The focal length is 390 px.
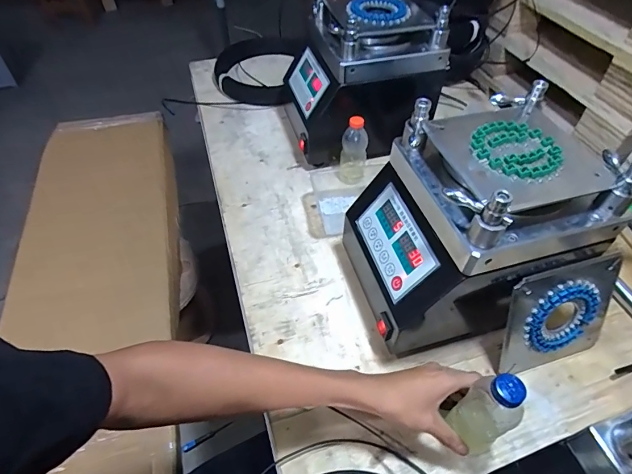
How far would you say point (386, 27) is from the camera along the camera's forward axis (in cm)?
71.8

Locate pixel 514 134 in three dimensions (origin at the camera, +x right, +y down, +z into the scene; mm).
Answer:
(247, -127, 487)

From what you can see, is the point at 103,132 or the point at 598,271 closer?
the point at 598,271

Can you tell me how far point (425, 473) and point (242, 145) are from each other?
0.745 meters

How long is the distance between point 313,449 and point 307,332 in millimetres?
166

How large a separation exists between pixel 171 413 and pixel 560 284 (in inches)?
19.19

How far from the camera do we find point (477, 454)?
19.69 inches

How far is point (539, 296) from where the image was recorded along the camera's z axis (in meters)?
0.510

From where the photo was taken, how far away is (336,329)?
2.026ft

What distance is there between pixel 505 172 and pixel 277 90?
71.1 centimetres

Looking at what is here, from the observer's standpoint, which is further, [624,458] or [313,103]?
[313,103]

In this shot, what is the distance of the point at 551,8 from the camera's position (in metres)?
1.009

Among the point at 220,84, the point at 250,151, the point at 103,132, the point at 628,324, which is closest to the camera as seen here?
the point at 628,324

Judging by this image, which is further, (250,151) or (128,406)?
(250,151)

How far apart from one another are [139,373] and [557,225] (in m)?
0.464

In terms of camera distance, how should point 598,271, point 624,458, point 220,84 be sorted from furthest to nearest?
point 220,84 → point 598,271 → point 624,458

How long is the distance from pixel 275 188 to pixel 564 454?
2.115 feet

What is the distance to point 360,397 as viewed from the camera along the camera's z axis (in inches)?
17.14

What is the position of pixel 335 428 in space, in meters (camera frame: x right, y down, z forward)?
(0.026, 0.255, 0.525)

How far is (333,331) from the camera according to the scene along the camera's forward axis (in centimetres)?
61.7

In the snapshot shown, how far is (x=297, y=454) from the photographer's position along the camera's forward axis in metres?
0.503

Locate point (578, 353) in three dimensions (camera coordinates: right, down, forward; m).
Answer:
(0.401, 0.178, 0.596)

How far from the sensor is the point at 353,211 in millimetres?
626
